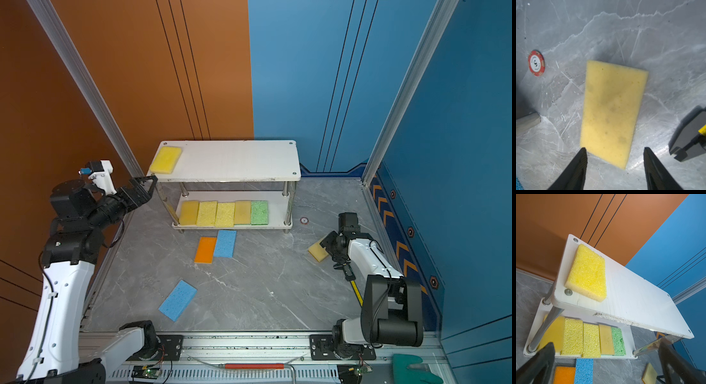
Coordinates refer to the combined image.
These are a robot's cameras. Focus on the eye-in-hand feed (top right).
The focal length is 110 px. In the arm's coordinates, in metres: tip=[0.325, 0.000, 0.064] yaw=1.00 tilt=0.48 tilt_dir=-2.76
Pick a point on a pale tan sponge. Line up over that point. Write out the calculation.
Pale tan sponge: pixel (611, 111)
Where the gripper would land: (625, 131)
Offset right in the image ≈ -0.019 m
Offset up in the image ≈ 0.021 m
Image right, in the arm's axes = (cos(yaw), sin(yaw)) = (cos(1.00), sin(1.00)) = (0.540, 0.841)
Image up, in the arm's axes = (-sin(yaw), cos(yaw)) = (-0.841, 0.540)
Move = offset right × image right + offset up × image up = -0.019 × (0.540, 0.841) + 0.021 × (-0.841, 0.540) = (-0.028, -0.005) m
Target = tip + move = (0.325, 0.000) + (-0.028, -0.005) = (0.297, -0.005) m
Distance to move = √((-0.028)² + (-0.005)²) = 0.028 m
Lined up before moving (within 0.02 m)? 0.028 ≥ 0.02, so no
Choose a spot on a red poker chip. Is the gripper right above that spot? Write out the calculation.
Red poker chip: pixel (536, 63)
Where the gripper would land: (625, 131)
Offset right in the image ≈ -0.165 m
Offset up in the image ≈ 0.077 m
Image right, in the arm's axes = (cos(yaw), sin(yaw)) = (cos(1.00), sin(1.00)) = (0.540, 0.841)
Image up, in the arm's axes = (-sin(yaw), cos(yaw)) = (-0.841, 0.540)
Move = offset right × image right + offset up × image up = -0.165 × (0.540, 0.841) + 0.077 × (-0.841, 0.540) = (-0.154, -0.097) m
Target = tip + move = (0.325, 0.000) + (-0.154, -0.097) = (0.171, -0.097) m
Distance to move = √((-0.154)² + (-0.097)²) = 0.182 m
Lined up (within 0.02 m)? 0.182 ≥ 0.02, so no
